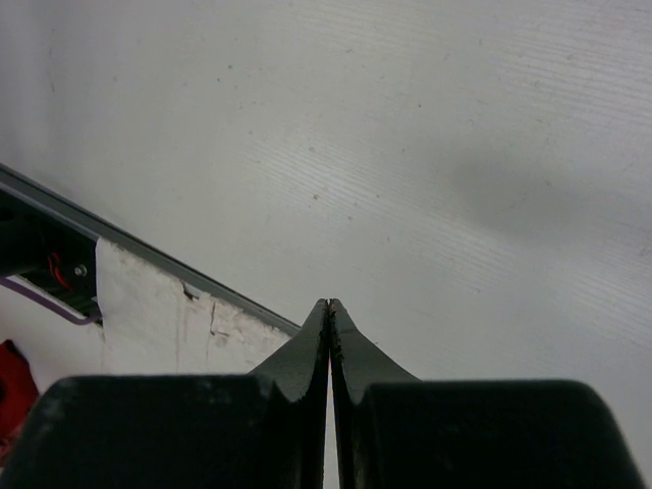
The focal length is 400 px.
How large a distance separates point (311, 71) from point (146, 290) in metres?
0.277

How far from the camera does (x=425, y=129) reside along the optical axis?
0.259 metres

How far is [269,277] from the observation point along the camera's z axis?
1.143 ft

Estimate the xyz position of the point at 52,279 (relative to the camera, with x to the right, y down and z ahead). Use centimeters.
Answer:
(-33.3, 3.4, 46.8)

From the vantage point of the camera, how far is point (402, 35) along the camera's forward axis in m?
0.250

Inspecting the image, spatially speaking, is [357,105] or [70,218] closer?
[357,105]

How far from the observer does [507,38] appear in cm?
22.7

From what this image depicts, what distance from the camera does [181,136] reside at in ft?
1.147

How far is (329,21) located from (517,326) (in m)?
0.240

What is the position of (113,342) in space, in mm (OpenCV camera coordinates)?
(-263, 109, 473)

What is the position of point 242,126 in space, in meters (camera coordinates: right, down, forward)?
(-0.073, -0.099, 0.319)

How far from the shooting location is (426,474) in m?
0.029

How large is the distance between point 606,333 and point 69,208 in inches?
20.39

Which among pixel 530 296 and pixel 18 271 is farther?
pixel 18 271

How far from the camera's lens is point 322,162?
297mm

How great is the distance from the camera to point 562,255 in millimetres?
244

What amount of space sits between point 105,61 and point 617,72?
0.403 m

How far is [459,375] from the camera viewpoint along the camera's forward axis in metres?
0.294

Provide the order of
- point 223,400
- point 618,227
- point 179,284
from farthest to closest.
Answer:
1. point 179,284
2. point 618,227
3. point 223,400

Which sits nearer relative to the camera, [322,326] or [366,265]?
[322,326]

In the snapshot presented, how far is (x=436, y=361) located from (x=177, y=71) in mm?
314

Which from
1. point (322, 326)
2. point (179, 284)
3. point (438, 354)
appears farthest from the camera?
point (179, 284)

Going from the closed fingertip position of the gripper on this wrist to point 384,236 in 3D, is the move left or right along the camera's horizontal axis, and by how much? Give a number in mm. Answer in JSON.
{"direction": "right", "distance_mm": 38}

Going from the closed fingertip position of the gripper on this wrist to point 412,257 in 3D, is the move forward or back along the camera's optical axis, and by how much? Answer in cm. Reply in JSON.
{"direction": "forward", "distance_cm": 13.7}

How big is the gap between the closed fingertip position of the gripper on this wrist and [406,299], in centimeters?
15.8

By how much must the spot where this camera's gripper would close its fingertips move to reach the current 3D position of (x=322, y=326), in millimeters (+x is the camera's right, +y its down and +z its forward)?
(-2, 4, -33)

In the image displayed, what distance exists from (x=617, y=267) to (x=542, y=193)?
6.1 cm
